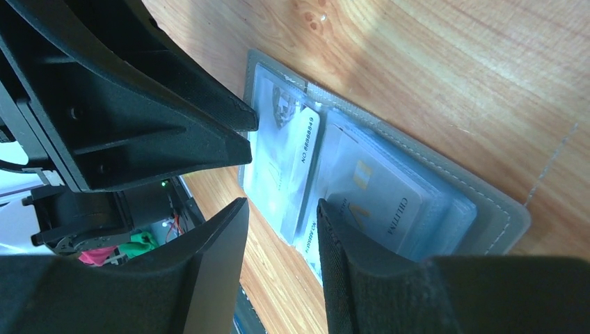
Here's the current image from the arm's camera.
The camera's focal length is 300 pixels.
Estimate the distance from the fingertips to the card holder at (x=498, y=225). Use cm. around 9 cm
